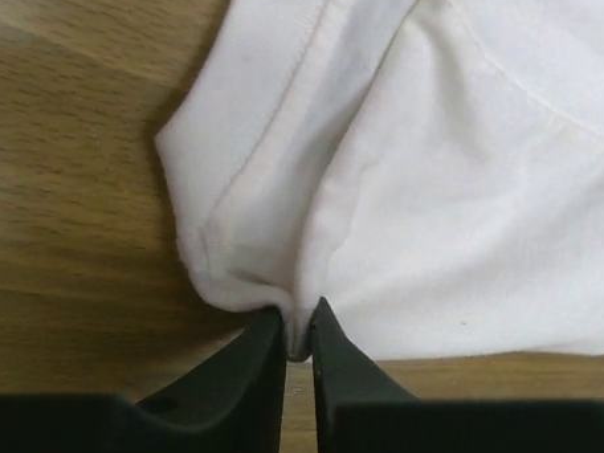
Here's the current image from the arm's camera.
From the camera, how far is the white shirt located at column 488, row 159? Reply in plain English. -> From the viewpoint of this photo, the white shirt located at column 488, row 159 is 15.8 cm away.
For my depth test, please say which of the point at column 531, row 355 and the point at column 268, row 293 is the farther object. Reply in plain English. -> Comparing how far the point at column 531, row 355 and the point at column 268, row 293 are from the camera, the farther is the point at column 531, row 355.
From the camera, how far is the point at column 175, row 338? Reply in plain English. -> The point at column 175, row 338 appears at a camera distance of 14.2 cm.
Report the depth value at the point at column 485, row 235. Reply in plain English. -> Seen from the camera, the point at column 485, row 235 lies at a depth of 16.8 cm.
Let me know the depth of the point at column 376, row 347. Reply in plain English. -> The point at column 376, row 347 sits 16.5 cm from the camera.
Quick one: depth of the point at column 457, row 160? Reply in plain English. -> The point at column 457, row 160 sits 15.6 cm from the camera.
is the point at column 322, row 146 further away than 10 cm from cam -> Yes.
